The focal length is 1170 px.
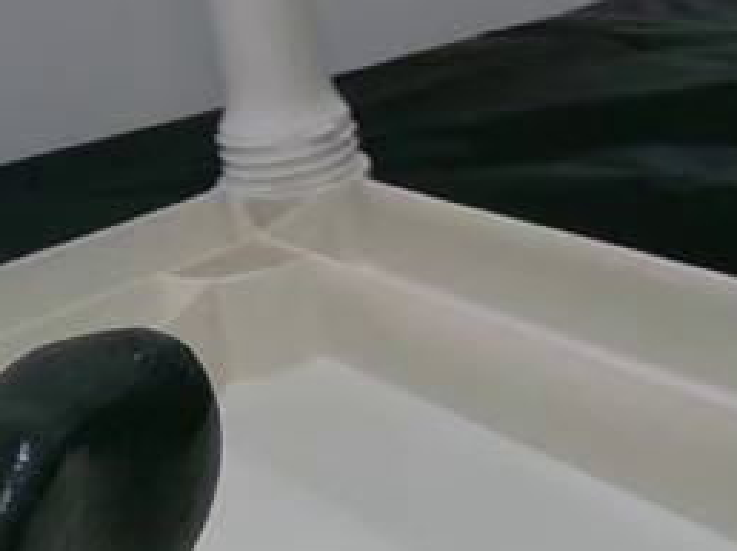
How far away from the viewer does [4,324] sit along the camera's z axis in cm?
33.3

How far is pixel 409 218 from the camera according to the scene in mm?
387

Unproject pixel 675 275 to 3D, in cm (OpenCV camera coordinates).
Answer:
(7.8, 0.0, 29.2)

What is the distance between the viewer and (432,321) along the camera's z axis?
0.326 meters

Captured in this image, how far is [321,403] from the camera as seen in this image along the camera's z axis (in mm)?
344

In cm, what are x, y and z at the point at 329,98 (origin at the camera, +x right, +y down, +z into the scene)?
(-1.2, -6.1, 41.3)

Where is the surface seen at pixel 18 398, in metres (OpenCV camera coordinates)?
(-0.023, 0.008, 0.081)

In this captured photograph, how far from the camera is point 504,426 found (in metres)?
0.306

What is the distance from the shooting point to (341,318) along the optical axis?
36.1 centimetres

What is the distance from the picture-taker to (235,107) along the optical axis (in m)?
0.408

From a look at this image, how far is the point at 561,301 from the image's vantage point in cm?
33.1

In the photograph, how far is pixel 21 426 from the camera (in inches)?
3.01
